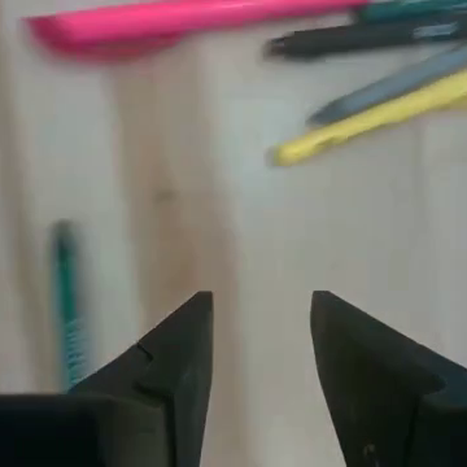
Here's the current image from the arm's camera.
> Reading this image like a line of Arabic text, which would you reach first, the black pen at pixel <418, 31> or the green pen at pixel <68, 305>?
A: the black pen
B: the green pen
A
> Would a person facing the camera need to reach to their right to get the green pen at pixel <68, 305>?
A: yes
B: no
A
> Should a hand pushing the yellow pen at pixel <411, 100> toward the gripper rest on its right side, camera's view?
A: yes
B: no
A
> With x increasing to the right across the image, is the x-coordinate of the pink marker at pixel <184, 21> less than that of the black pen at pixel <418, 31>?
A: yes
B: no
A
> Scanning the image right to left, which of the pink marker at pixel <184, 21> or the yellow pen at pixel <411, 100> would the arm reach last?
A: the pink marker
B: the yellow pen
A
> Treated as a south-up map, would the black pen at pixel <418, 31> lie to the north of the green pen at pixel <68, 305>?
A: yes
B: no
B
